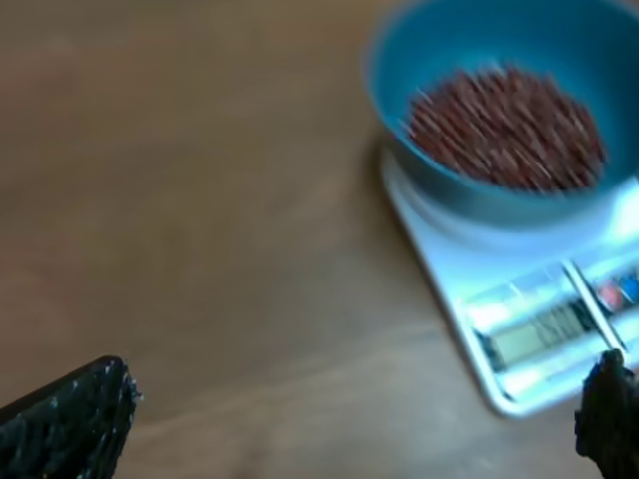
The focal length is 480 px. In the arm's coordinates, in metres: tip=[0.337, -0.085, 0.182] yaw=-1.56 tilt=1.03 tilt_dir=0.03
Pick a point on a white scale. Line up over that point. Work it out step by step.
White scale: at (563, 290)
Going straight down, the gripper lands at: (375, 468)
Offset right in the picture ~ 0.112 m
Offset up in the picture ~ 0.092 m
Picture right, in the arm's axes = (cos(yaw), sin(yaw)) = (cos(-1.56), sin(-1.56)) = (0.011, -1.000)
Picture up, in the arm's axes = (-sin(yaw), cos(yaw)) = (1.000, 0.011)
Move = offset right * picture right + offset up * picture up = 0.112 * (0.011, -1.000) + 0.092 * (1.000, 0.011) = (0.093, -0.111) m
New position = tip + move = (0.337, -0.085) + (0.093, -0.111) = (0.430, -0.196) m
Distance to move = sqrt(0.093**2 + (-0.111)**2) = 0.145 m
Lined up before moving (within 0.02 m)? 0.145 >= 0.02, so no
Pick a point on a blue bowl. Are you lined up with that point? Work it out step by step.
Blue bowl: at (541, 22)
Going straight down, the gripper lands at: (375, 468)
Offset right in the picture ~ 0.112 m
Offset up in the picture ~ 0.252 m
Picture right, in the arm's axes = (cos(yaw), sin(yaw)) = (cos(-1.56), sin(-1.56)) = (0.011, -1.000)
Picture up, in the arm's axes = (-sin(yaw), cos(yaw)) = (1.000, 0.011)
Move = offset right * picture right + offset up * picture up = 0.112 * (0.011, -1.000) + 0.252 * (1.000, 0.011) = (0.253, -0.109) m
New position = tip + move = (0.337, -0.085) + (0.253, -0.109) = (0.590, -0.194) m
Distance to move = sqrt(0.253**2 + (-0.109)**2) = 0.275 m
Lined up (within 0.02 m)? 0.275 >= 0.02, so no
